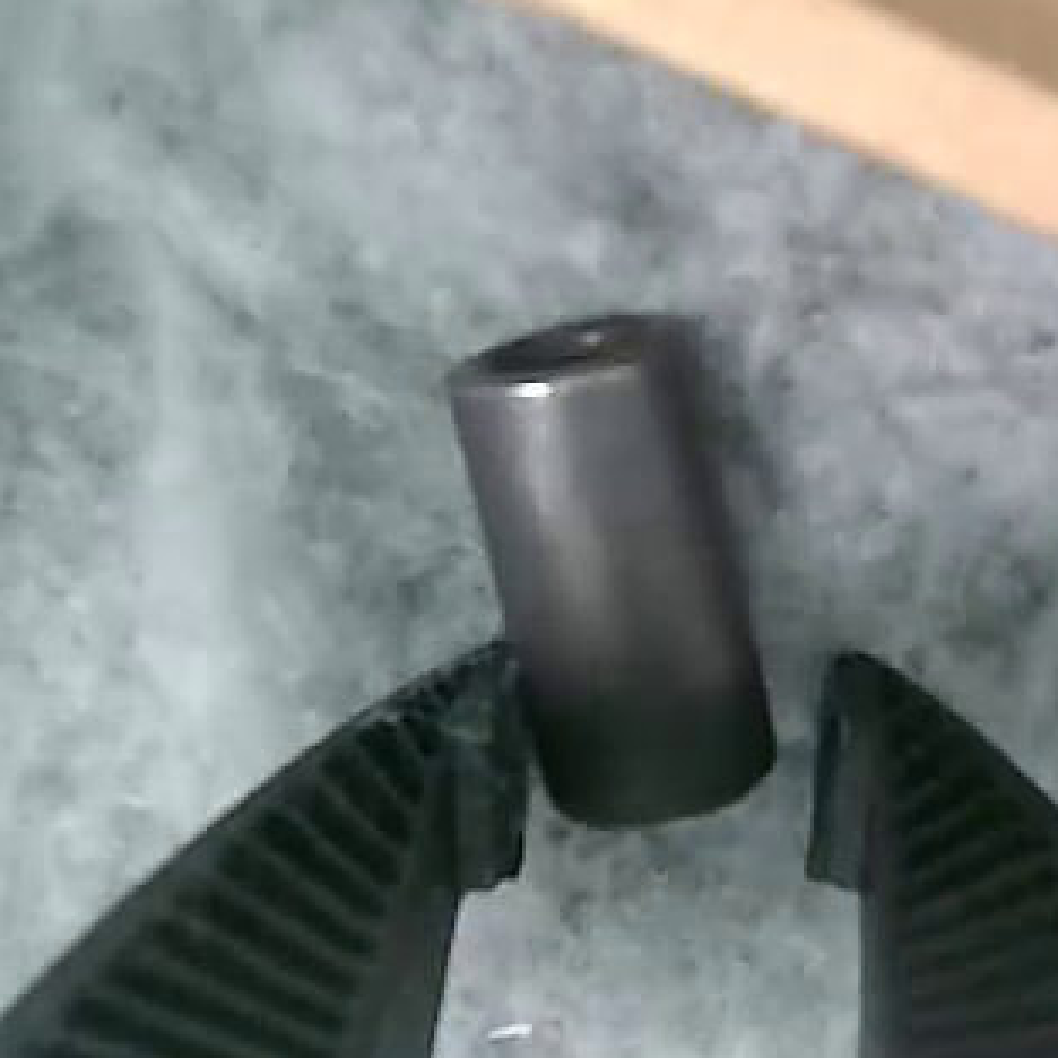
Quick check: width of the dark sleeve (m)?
0.020
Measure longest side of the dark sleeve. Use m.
0.040
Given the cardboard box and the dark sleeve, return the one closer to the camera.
cardboard box
